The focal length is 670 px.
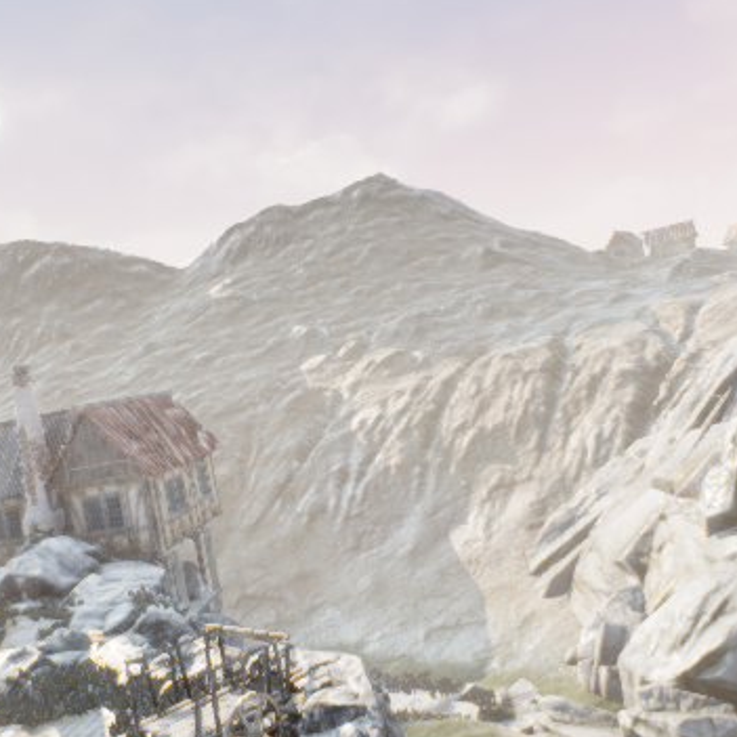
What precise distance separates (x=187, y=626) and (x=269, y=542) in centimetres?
3201

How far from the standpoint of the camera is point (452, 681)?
31965mm

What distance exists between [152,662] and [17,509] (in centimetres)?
1599

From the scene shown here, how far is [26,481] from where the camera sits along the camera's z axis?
24741mm

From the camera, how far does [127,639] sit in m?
15.2

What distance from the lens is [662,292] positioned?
254ft

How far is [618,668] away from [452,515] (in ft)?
63.1

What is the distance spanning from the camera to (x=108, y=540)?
24965 mm

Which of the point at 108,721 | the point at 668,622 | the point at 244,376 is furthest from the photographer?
the point at 244,376

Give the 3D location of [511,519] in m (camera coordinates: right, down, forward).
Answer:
(8.67, 9.62, 44.47)

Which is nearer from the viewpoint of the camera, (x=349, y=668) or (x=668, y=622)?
(x=349, y=668)

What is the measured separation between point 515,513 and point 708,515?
53.7ft

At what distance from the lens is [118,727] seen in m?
11.5

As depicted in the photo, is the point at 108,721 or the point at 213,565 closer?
the point at 108,721

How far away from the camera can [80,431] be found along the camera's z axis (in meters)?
24.8

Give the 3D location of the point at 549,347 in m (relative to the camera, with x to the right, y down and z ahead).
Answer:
(15.91, -1.85, 64.29)

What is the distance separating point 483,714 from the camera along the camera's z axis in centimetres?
2835

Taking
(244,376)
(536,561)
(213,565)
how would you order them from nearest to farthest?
(213,565)
(536,561)
(244,376)

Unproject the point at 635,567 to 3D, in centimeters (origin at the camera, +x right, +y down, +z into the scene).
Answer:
(1173, 904, 3260)

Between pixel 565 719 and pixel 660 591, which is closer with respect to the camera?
pixel 565 719

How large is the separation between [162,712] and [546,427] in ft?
149

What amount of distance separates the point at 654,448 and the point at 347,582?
1974cm

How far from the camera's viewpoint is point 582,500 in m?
41.9
